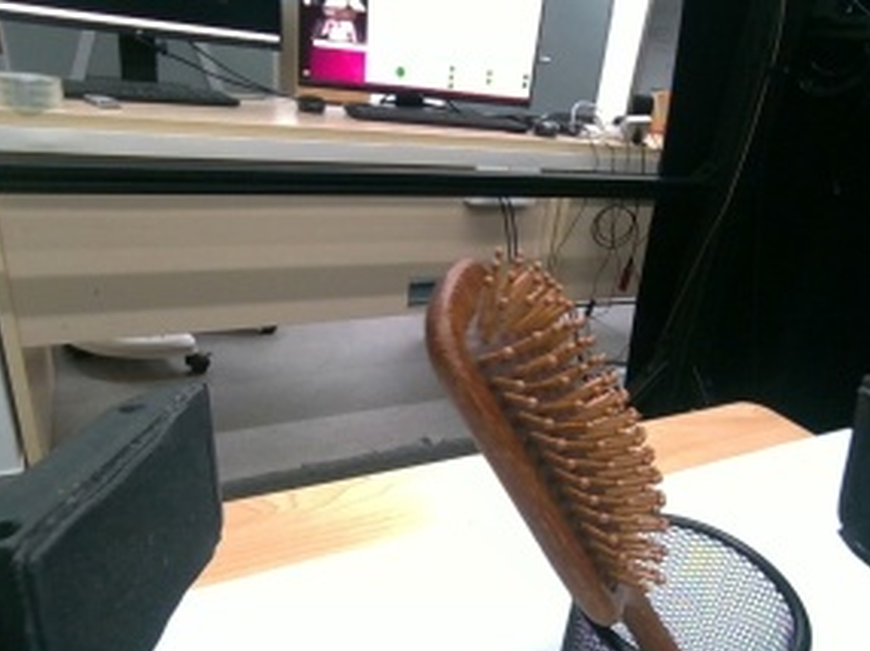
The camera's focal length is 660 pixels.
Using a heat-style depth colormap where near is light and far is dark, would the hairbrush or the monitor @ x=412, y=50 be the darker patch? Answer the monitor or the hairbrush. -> The monitor
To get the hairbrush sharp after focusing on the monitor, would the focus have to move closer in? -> Yes
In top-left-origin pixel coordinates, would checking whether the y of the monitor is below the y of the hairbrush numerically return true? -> Yes
